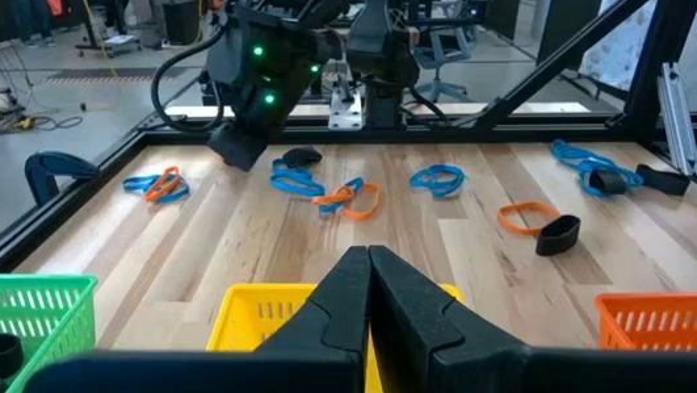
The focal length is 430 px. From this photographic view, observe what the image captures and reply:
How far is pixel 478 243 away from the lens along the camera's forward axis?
0.415 meters

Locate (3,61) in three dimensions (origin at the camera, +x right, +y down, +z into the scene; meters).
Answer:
(-3.767, -1.474, 4.434)

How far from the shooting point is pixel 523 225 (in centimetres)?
44.1

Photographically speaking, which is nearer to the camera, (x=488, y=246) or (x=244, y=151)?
(x=488, y=246)

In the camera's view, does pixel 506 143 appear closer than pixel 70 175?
No

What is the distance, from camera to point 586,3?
3.502m

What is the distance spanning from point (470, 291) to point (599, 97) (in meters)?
3.687

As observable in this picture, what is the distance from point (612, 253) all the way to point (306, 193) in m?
0.315

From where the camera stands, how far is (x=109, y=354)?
3.4cm

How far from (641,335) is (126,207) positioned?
496mm

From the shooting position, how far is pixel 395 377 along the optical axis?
0.257 ft

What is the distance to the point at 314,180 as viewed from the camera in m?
0.535

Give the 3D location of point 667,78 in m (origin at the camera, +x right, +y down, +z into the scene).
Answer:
(0.412, -0.153, 0.560)

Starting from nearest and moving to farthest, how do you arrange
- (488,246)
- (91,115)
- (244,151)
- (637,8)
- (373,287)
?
(373,287)
(488,246)
(244,151)
(637,8)
(91,115)

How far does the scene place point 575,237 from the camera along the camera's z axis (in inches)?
16.06

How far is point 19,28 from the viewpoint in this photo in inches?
171.49

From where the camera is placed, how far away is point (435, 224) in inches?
17.56

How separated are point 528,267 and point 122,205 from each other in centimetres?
43.9

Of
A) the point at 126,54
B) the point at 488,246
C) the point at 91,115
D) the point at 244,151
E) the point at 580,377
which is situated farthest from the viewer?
the point at 126,54

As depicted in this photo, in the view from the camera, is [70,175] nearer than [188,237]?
No

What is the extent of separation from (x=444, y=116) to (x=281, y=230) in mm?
336

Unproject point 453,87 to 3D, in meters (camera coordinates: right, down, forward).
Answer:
(0.788, -0.823, 3.233)

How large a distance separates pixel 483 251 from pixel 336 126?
1.037 feet
